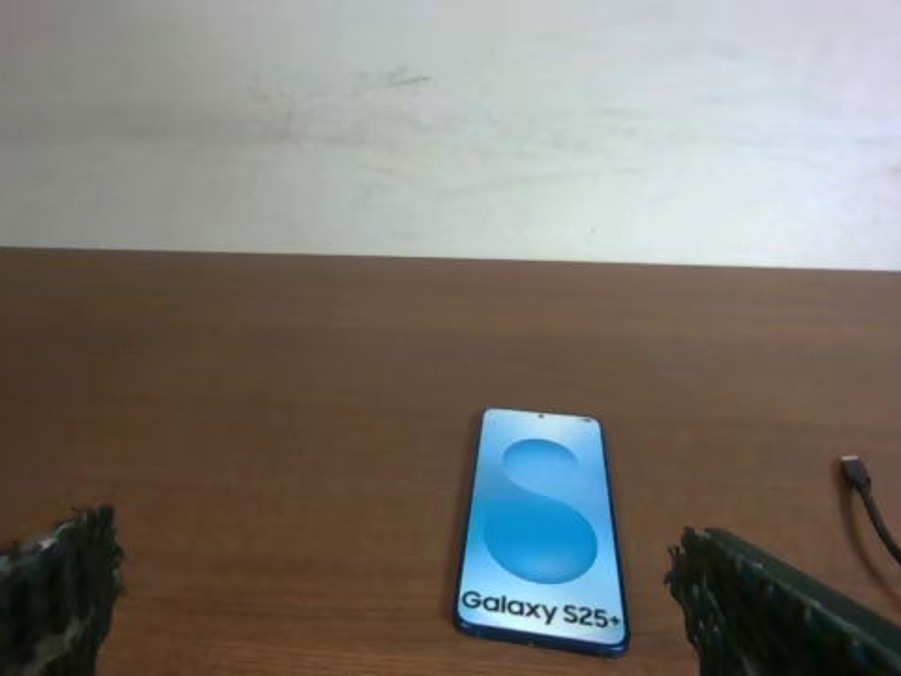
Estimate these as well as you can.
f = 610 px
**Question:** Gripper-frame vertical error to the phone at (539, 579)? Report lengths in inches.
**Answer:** It's 6.1 in down in the gripper's frame.

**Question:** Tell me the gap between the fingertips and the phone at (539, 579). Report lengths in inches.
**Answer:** 8.5 in in a straight line.

